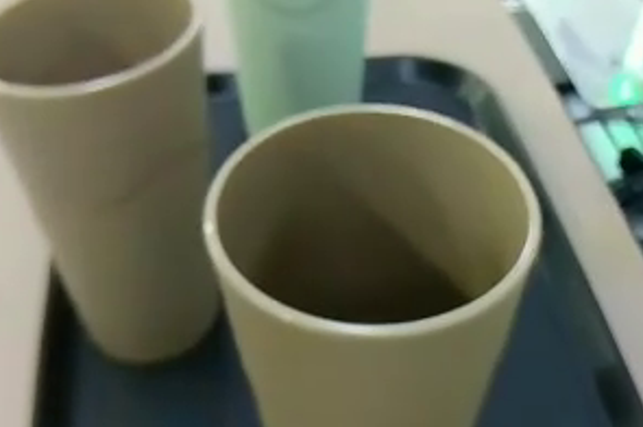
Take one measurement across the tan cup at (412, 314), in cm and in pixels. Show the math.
Physical size ≈ 7.7 cm
Endpoints: (246, 366), (527, 279)
Size in pixels = √((527 − 246)² + (366 − 279)²) = 294 px
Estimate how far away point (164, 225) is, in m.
0.299
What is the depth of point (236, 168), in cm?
21.6
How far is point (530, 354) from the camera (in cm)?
36.8
